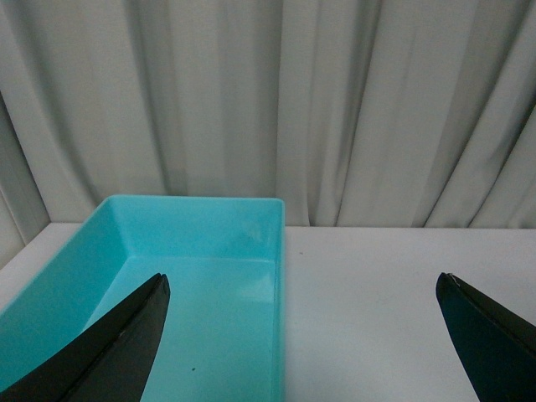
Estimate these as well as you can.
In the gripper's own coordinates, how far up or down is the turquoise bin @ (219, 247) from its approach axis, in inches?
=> down: 8.8 in
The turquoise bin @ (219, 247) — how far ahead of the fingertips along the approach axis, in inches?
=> 12.2 in
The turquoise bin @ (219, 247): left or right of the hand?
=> left
